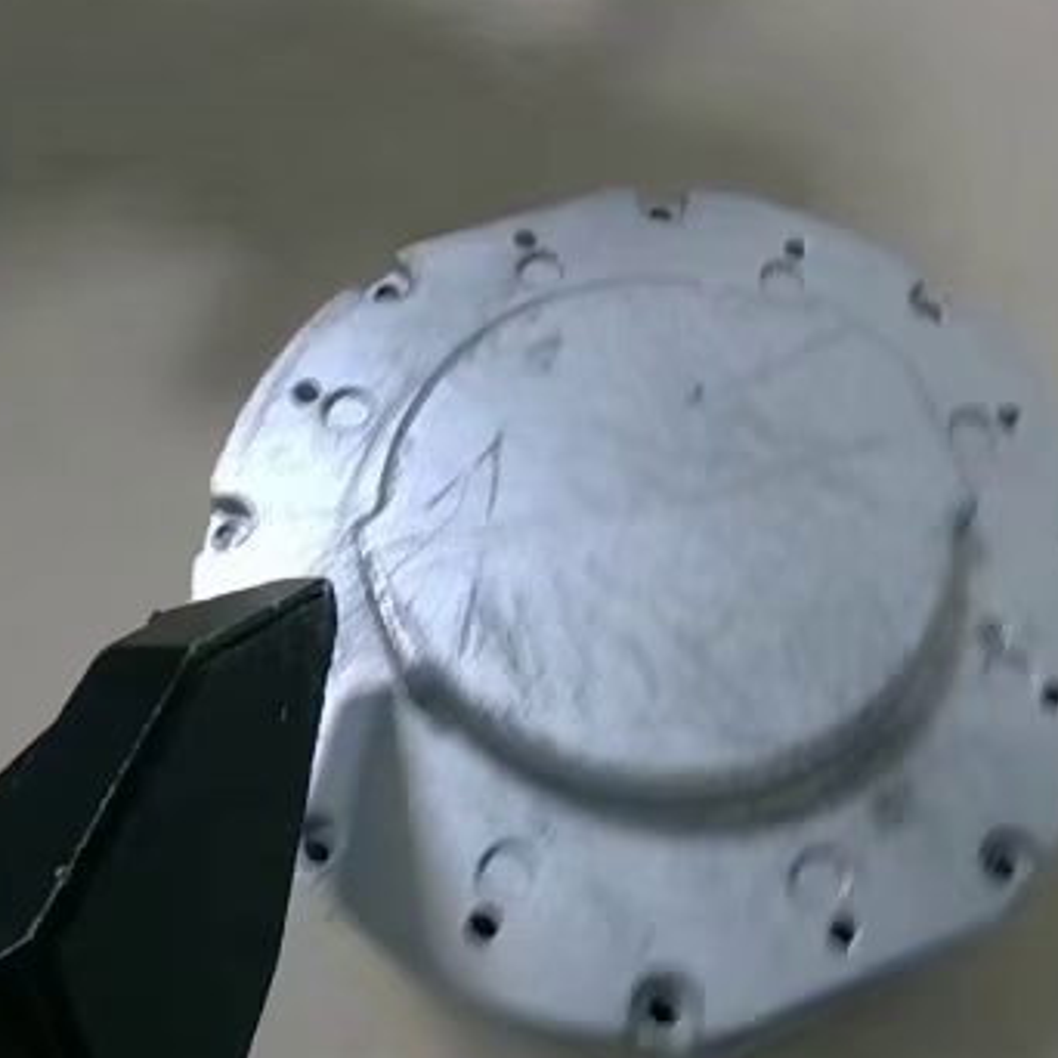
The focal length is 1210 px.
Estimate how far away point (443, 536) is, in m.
0.112
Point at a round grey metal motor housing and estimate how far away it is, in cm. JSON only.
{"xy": [706, 530], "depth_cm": 11.0}
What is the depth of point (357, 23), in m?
0.217
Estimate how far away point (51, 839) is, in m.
0.063
